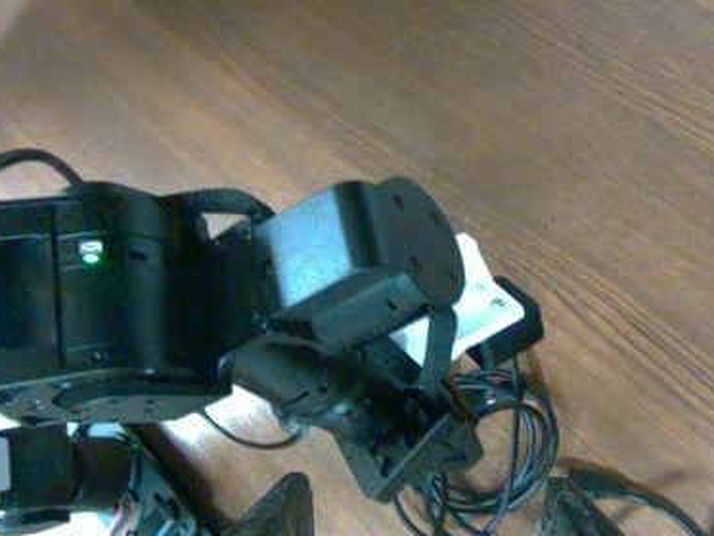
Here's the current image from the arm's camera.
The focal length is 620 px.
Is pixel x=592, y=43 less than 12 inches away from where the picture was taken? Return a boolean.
false
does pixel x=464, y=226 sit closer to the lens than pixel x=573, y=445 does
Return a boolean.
false
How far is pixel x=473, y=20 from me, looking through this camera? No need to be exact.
about 23 inches
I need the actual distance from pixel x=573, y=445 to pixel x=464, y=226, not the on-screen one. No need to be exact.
about 8 inches
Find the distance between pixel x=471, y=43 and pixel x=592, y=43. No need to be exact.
about 4 inches
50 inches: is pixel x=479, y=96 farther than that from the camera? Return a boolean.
false
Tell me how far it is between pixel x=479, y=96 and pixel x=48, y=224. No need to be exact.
about 17 inches
